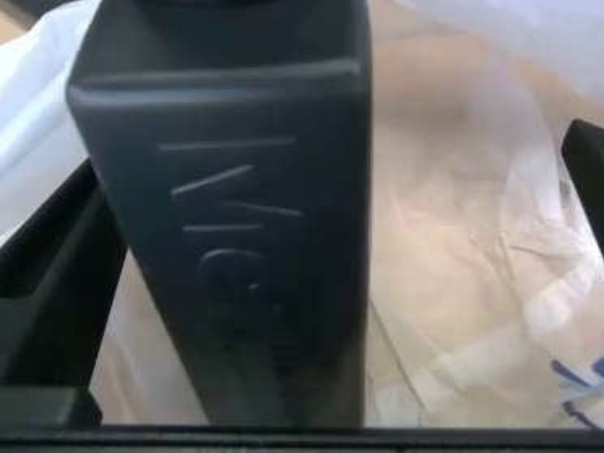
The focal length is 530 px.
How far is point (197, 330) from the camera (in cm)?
8.0
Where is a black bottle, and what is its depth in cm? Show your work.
Location: (221, 78)
Opposite edges: (88, 147), (369, 147)
Apparent span = 369 − 88 = 281 px
Actual span ≈ 3.0 cm
Depth = focal length × actual span / apparent span = 530 × 3.0 / 281 = 5.7 cm
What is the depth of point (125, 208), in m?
0.062
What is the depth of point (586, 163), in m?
0.114
